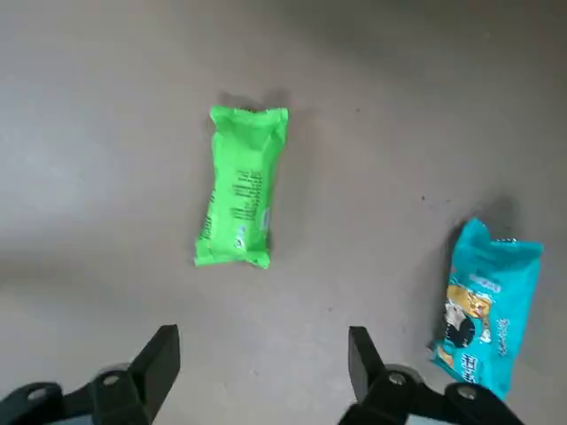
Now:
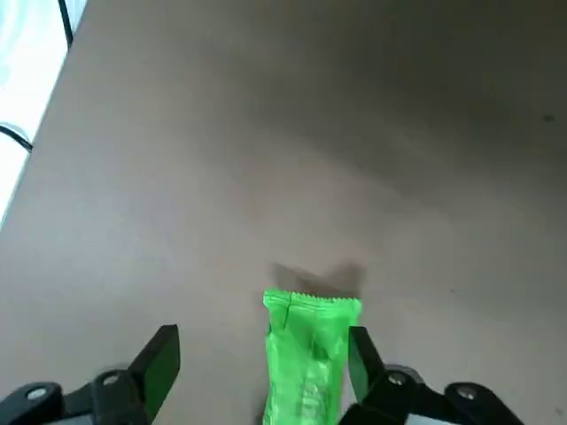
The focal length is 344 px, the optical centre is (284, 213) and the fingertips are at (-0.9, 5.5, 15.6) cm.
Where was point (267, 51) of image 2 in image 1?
out of view
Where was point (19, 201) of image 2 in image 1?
out of view
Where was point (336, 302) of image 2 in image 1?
[268, 112]
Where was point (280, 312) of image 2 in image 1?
[224, 122]
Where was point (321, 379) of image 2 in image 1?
[255, 165]
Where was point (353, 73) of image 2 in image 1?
out of view
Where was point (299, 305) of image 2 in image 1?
[239, 116]
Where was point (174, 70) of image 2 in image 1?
out of view
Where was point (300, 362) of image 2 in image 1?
[239, 152]
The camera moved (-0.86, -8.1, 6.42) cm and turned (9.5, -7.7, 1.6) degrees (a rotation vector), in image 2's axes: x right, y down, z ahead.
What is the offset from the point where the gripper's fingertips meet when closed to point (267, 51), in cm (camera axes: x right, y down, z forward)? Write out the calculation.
Same point in image 1: out of view, so can't triangulate
Depth by eye ≈ 21.2 cm
Right of the camera = (x − centre x) × depth ÷ focal length = (267 − 284) × 21.2 ÷ 344 = -1.0 cm
Down from the camera = (y − centre y) × depth ÷ focal length = (51 − 213) × 21.2 ÷ 344 = -10.0 cm
From the fingertips = (right, down, depth) − fingertips = (-1.0, -10.0, 21.2) − (-0.9, 5.5, 15.6) = (-0.1, -15.5, 5.6) cm
Between the fingers? no
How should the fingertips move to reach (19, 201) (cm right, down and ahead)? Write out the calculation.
Same point in image 1: out of view, so can't triangulate
Depth by eye ≈ 27.0 cm
Right of the camera ≈ -21.1 cm
Down from the camera ≈ -1.0 cm
From the fingertips = (right, down, depth) − fingertips = (-21.1, -1.0, 27.0) − (-0.9, 5.5, 15.6) = (-20.2, -6.5, 11.4) cm
Between the fingers? no
